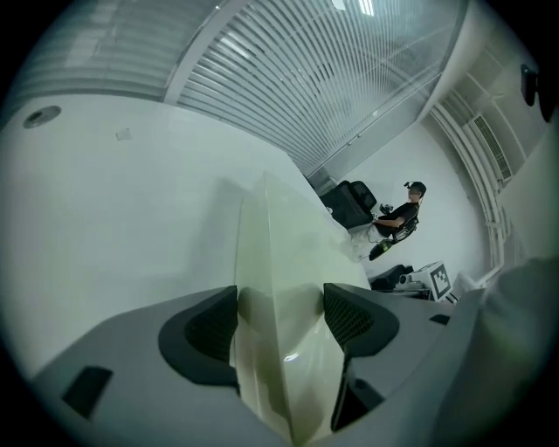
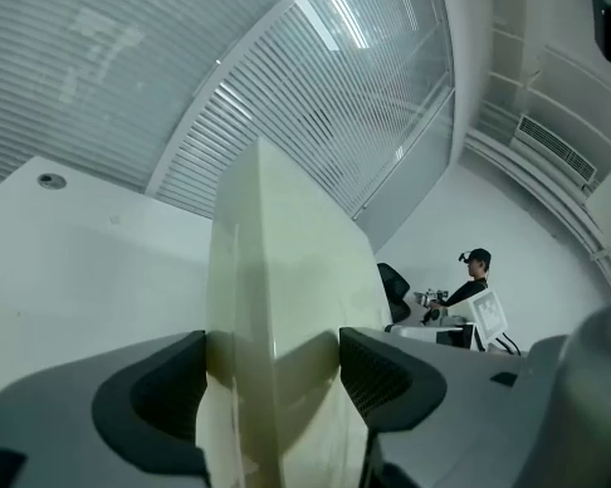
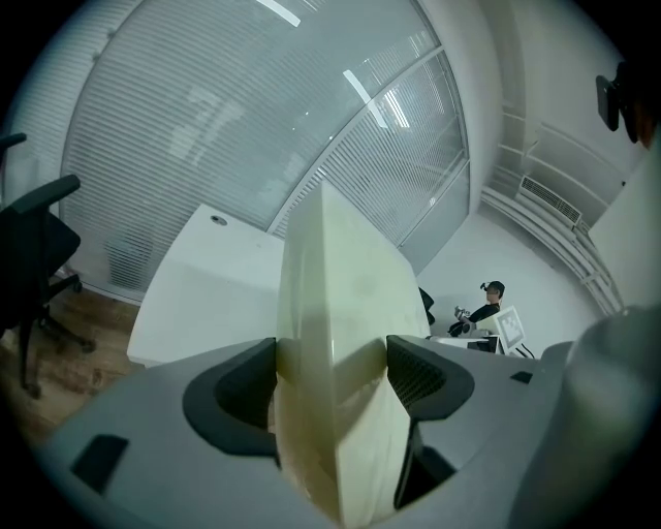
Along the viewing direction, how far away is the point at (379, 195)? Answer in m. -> 0.931 m
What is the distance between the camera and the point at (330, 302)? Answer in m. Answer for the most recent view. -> 0.079 m
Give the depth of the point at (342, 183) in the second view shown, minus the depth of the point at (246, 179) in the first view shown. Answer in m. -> 0.740 m
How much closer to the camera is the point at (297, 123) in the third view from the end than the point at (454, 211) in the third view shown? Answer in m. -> 1.070 m
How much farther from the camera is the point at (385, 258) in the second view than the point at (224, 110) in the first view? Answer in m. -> 1.884 m
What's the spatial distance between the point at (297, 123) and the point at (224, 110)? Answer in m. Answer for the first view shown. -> 0.340 m
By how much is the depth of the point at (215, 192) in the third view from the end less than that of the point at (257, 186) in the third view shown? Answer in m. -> 0.417 m
